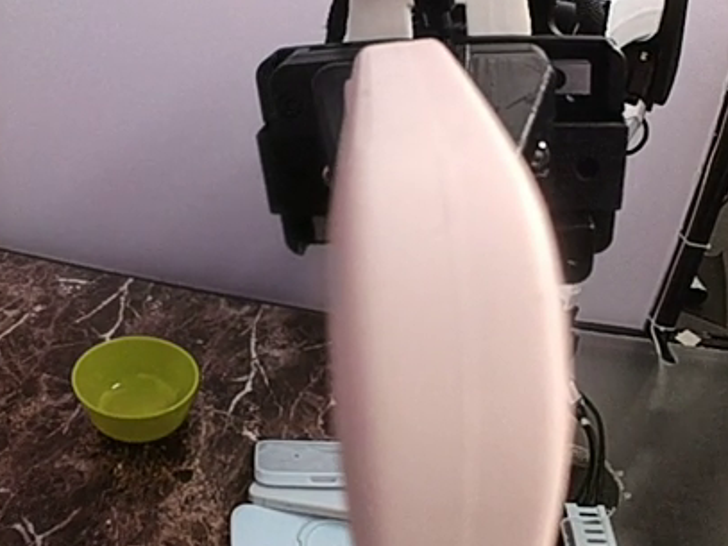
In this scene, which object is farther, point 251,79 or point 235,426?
point 251,79

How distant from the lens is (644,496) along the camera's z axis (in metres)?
0.512

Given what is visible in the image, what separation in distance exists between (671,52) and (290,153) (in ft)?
1.365

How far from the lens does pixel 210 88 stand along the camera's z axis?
69.8 cm

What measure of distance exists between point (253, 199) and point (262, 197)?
1.2 centimetres

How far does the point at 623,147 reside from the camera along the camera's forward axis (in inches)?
5.98

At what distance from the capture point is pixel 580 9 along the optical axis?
0.841ft

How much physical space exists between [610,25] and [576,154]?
0.756 feet

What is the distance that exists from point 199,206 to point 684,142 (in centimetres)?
61.4

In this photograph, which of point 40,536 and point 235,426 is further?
point 235,426

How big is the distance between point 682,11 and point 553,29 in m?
0.251

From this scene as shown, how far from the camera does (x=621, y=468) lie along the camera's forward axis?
0.550m

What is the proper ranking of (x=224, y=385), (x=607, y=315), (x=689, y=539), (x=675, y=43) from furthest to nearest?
1. (x=607, y=315)
2. (x=224, y=385)
3. (x=689, y=539)
4. (x=675, y=43)

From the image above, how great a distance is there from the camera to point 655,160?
684mm

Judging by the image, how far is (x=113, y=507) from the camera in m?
0.434

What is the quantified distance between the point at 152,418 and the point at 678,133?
65.0cm

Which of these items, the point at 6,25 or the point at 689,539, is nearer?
the point at 689,539

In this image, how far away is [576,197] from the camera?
160 mm

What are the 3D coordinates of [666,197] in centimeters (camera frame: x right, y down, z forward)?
(37.8, -9.3, 70.2)

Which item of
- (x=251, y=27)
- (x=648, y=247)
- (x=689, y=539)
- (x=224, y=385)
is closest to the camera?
(x=689, y=539)

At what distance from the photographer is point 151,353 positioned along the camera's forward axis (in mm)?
549

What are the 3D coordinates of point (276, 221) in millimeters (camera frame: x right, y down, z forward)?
(-110, -64, 764)

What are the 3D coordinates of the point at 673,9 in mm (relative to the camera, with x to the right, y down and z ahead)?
(241, -207, 409)
